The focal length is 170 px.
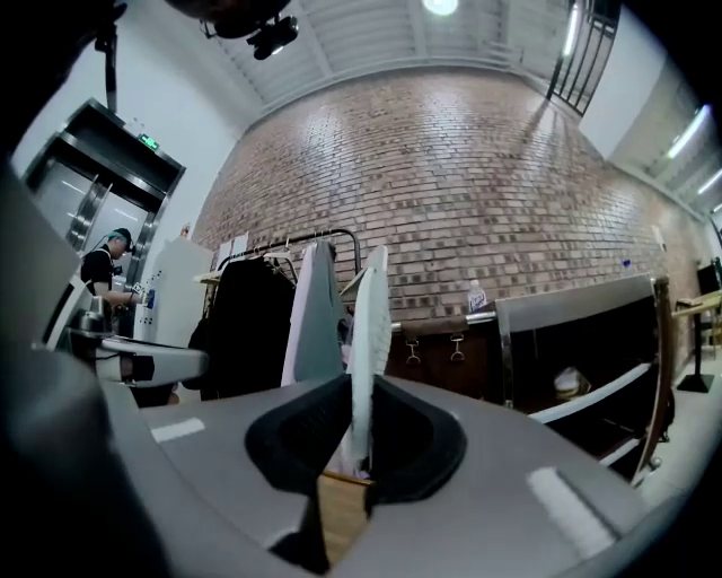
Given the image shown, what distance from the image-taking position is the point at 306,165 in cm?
134.8

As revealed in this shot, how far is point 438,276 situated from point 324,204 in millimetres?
911

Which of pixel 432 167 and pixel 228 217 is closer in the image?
pixel 432 167

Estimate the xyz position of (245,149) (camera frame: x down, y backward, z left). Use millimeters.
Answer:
(-2335, -2050, 1977)

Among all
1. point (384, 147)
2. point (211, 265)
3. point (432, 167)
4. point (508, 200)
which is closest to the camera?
point (508, 200)

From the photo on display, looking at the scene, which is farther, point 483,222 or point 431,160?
point 431,160

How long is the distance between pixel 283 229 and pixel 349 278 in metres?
0.692

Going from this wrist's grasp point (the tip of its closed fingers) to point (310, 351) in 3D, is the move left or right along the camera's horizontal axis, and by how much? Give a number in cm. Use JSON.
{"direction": "left", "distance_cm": 12.6}

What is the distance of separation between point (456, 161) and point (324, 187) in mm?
1001

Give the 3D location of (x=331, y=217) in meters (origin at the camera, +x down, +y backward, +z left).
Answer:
(-0.481, -1.097, 0.215)

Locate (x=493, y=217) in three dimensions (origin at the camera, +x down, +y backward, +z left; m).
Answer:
(-0.415, -0.812, -0.764)

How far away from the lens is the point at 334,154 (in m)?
1.291

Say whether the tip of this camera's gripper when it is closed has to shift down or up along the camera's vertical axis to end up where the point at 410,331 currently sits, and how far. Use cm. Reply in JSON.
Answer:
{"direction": "down", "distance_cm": 4.7}

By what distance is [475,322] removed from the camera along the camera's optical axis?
13.55 inches

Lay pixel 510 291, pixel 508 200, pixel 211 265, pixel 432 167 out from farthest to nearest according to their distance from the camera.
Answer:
pixel 211 265 → pixel 432 167 → pixel 508 200 → pixel 510 291

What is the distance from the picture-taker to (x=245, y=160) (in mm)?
1854

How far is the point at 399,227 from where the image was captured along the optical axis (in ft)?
3.101

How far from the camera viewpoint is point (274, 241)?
1.189 m

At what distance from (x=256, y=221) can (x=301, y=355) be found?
56.30 inches

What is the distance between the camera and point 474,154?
94.8 cm

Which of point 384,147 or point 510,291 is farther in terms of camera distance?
point 384,147

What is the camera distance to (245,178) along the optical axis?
1649 millimetres

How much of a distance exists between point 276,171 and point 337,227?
1.184 metres

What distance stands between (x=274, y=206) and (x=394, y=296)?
1276 mm

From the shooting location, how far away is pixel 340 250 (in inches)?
40.04

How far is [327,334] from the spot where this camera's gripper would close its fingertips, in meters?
0.341

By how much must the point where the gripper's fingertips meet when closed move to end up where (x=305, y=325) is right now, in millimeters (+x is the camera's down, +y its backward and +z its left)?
(47, -330, 147)
